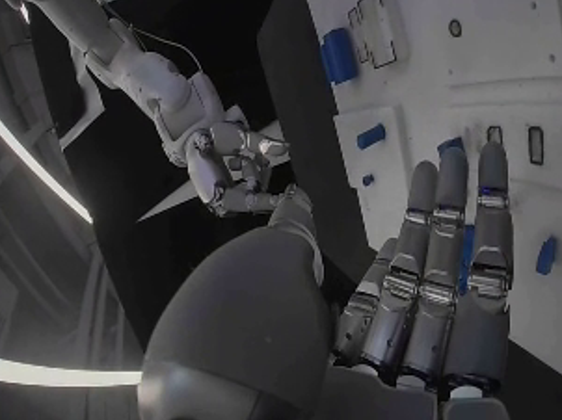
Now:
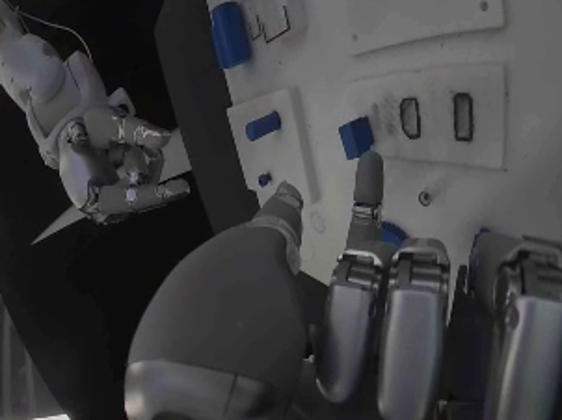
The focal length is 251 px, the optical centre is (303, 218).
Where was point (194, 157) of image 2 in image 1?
[292, 150]
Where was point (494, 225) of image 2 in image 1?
[559, 234]
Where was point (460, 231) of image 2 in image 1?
[533, 237]
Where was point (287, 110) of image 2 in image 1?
[391, 124]
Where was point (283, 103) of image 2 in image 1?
[388, 118]
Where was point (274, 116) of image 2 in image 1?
[379, 128]
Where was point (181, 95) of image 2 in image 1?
[284, 99]
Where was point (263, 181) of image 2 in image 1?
[366, 181]
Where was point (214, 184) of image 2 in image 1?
[315, 180]
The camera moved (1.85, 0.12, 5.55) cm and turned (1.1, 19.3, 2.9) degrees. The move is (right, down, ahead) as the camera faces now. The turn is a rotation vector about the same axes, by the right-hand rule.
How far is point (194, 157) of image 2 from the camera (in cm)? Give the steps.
Same point in image 1: (292, 150)
Lens distortion: too large to triangulate
Depth by eye ≈ 59.3 cm
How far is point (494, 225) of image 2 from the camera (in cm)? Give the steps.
Same point in image 1: (559, 234)
Lens distortion: too large to triangulate
Depth by eye ≈ 13.8 cm
